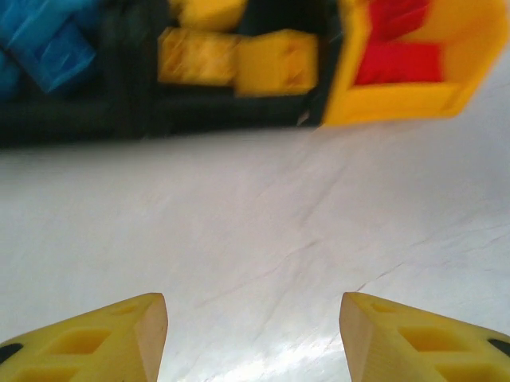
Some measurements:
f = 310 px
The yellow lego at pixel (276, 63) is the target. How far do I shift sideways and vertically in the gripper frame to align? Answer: 0.6 inches to the right, then 2.4 inches up.
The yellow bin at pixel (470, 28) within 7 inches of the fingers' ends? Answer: No.
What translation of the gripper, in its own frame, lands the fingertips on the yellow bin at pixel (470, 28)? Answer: 6.2 inches to the right, then 3.2 inches up, then 7.2 inches forward.
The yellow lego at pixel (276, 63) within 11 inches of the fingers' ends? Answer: Yes.
